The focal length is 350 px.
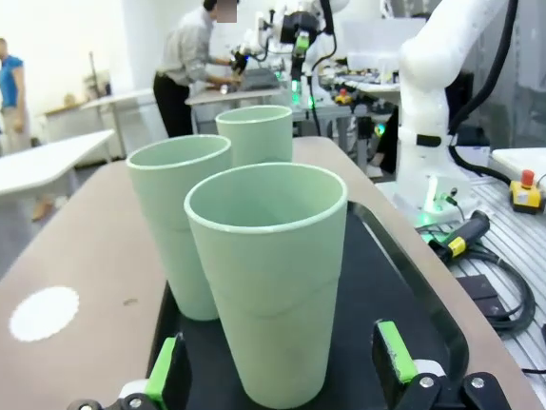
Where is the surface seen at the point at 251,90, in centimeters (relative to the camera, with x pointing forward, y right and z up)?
(201.8, -12.5, 68.8)

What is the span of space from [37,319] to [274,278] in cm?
33.1

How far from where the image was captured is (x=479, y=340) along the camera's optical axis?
0.838 feet

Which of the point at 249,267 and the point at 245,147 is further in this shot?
the point at 245,147

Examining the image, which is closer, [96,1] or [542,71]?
[542,71]

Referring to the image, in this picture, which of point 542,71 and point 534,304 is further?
point 542,71

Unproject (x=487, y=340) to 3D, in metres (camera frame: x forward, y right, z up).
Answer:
(0.254, 0.194, -0.119)

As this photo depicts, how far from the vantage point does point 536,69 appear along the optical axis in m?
2.432

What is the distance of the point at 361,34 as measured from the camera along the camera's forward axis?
2072 mm

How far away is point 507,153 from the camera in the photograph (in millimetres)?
911

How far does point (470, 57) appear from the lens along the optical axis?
324.0 centimetres

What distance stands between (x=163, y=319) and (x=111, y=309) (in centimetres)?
8.0

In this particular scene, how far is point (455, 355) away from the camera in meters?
0.240

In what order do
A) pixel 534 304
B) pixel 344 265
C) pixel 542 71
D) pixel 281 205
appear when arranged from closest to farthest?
pixel 281 205, pixel 344 265, pixel 534 304, pixel 542 71

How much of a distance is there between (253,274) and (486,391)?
10.9 centimetres

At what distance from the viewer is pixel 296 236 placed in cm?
14.8

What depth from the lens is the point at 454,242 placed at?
574mm

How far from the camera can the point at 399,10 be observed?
14.376 ft

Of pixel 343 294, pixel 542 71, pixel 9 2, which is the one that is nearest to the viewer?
pixel 343 294

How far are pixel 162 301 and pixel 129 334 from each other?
0.048 metres

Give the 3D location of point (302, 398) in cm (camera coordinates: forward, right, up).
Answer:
(22.1, 2.2, -13.7)

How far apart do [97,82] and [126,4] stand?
0.994m

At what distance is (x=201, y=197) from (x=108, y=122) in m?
3.958
